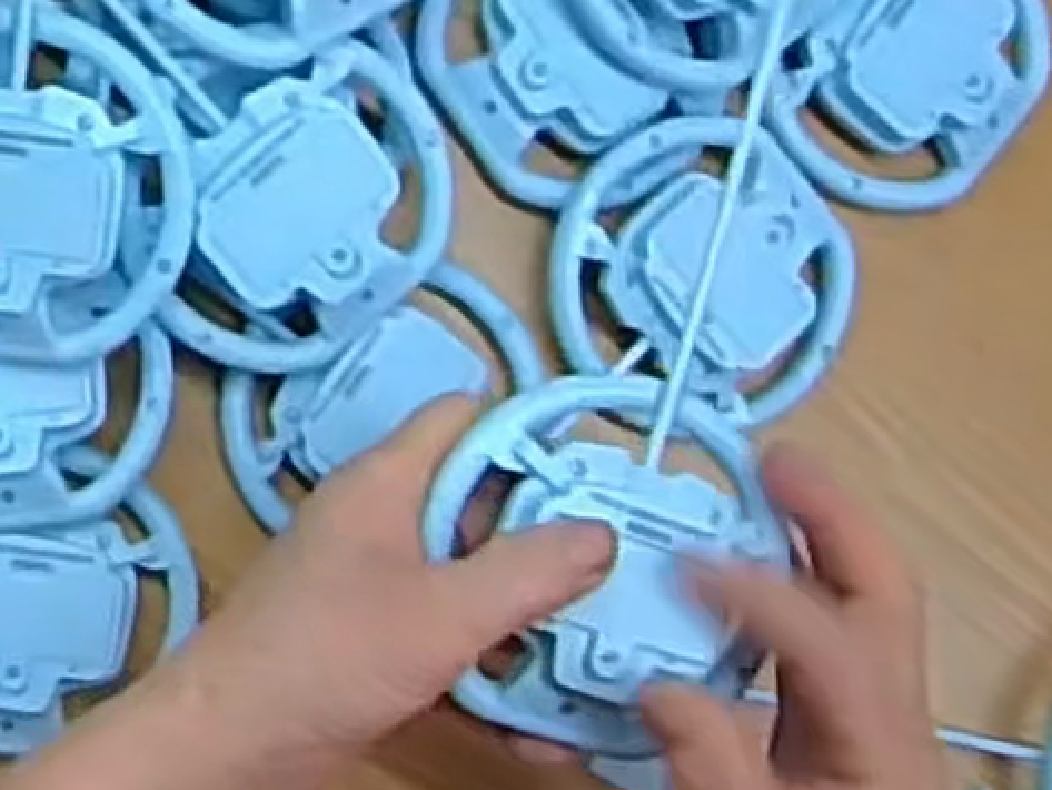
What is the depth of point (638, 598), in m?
0.449
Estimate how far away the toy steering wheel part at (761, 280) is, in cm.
56.8
